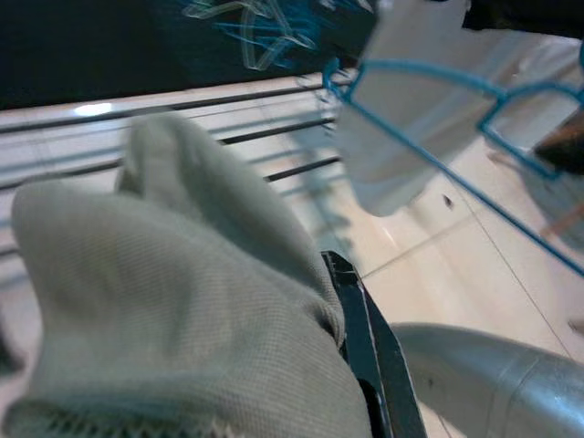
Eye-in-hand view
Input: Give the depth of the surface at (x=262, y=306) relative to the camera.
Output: approx. 0.067 metres
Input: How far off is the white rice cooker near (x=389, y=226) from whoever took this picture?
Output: not found
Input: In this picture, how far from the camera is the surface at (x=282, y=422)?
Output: approx. 0.057 metres
